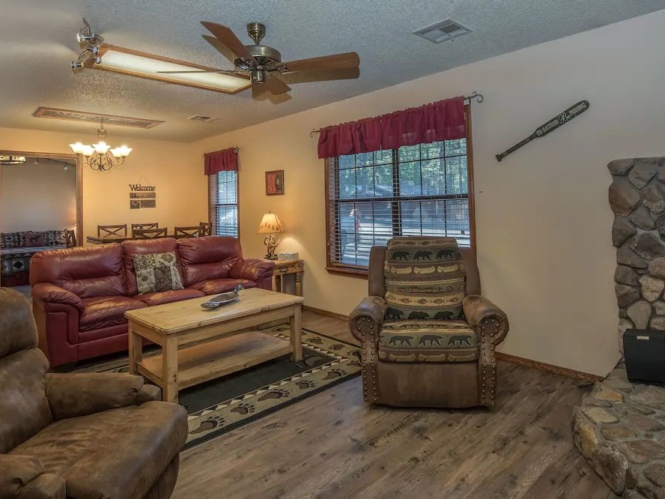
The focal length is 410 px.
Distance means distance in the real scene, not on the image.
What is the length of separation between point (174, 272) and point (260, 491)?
10.00ft

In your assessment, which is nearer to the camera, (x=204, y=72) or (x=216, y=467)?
(x=216, y=467)

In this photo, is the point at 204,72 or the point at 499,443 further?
the point at 204,72

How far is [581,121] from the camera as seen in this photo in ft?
9.85

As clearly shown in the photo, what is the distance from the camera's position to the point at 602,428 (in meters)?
2.11

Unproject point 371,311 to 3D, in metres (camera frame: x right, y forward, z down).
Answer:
(0.25, 2.71, 0.41)

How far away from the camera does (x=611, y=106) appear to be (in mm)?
2870

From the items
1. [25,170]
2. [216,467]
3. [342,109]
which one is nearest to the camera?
[216,467]

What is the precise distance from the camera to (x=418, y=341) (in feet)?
8.48

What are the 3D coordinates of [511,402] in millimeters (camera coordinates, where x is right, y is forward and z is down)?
(1196, 2737, 1021)

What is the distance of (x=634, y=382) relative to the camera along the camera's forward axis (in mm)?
2531

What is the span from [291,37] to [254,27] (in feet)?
1.08

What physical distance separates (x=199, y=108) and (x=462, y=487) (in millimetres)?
4648

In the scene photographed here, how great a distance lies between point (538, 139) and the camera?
10.6 ft

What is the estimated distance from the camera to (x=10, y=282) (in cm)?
756

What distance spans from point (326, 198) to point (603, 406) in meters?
3.40

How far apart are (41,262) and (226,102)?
2.49 metres

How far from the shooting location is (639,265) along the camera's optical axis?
108 inches

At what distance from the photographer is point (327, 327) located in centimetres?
458

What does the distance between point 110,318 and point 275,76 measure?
2.57 meters

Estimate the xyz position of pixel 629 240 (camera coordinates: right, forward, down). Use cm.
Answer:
(203, 279, -6)

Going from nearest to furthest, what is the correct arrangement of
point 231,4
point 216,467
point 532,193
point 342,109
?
point 216,467
point 231,4
point 532,193
point 342,109

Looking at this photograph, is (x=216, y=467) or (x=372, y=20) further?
(x=372, y=20)
